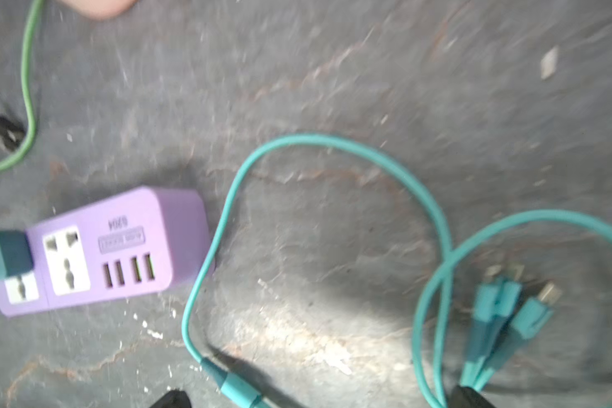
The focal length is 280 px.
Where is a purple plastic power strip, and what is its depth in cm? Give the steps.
Location: (142, 233)
Opposite edges: (91, 204), (108, 299)
Span in pixels = √((108 - 91)² + (299 - 204)²) = 97 px
Physical span ≈ 4.9 cm
Depth = focal length × physical span / span in pixels = 280 × 4.9 / 97 = 14.1 cm
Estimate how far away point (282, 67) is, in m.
0.138
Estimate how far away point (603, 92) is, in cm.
10.0
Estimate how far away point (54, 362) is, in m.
0.226
